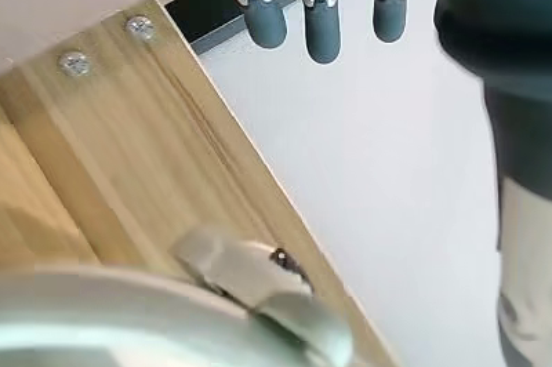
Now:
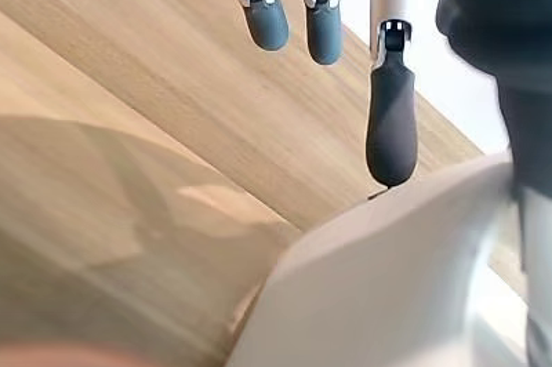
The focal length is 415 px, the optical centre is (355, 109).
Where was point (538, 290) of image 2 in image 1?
on the gripper
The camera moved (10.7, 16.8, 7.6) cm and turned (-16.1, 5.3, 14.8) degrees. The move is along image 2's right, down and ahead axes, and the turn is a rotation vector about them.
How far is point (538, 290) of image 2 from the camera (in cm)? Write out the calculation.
Same point in image 1: it moves with the camera, so can't triangulate
Depth by eye ≈ 6.8 cm
